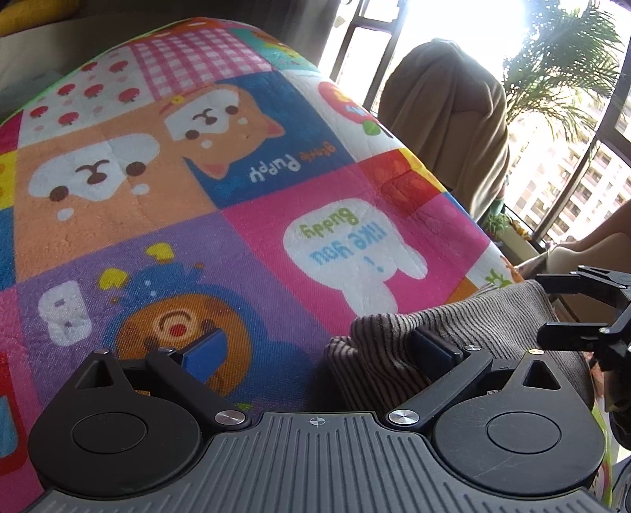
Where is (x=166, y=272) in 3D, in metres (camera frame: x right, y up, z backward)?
(-0.106, -0.008, -0.191)

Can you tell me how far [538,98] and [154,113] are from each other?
195.4 cm

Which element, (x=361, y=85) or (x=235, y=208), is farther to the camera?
(x=361, y=85)

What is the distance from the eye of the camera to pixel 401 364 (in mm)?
136

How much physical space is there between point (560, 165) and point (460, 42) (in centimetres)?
116.6

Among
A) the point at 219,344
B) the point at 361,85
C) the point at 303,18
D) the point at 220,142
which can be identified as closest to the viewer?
the point at 219,344

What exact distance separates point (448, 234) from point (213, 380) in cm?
30.7

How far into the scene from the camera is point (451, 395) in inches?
2.61

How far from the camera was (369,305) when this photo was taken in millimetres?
234

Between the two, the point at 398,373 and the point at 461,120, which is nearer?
the point at 398,373

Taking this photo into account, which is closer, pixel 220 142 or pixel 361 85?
pixel 220 142

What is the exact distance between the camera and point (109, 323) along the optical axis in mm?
148

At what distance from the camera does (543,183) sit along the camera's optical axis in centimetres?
147.0

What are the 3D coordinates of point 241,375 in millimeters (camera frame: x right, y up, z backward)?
(-43, -66, -159)

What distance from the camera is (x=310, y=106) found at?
1.195 ft

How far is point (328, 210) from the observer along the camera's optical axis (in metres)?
0.31

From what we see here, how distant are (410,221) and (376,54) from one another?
108.94 inches

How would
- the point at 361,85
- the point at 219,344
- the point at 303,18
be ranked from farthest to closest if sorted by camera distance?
the point at 361,85, the point at 303,18, the point at 219,344

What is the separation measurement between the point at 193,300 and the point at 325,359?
95mm

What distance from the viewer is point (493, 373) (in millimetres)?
79

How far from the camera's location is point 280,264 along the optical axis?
23.6cm

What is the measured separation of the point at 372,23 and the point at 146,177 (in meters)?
3.01

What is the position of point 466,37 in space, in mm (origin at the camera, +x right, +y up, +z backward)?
(1125, 1671, -1501)
